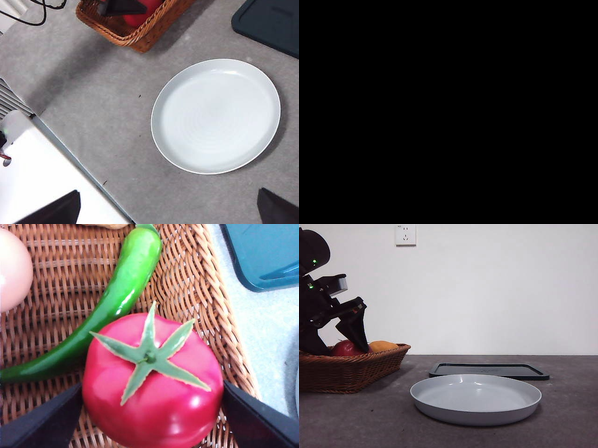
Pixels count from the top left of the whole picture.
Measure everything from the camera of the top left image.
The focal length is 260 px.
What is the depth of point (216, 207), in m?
0.338
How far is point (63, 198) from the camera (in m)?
0.111
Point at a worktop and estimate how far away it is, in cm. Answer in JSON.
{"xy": [96, 112], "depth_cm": 47.6}
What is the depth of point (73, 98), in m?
0.511
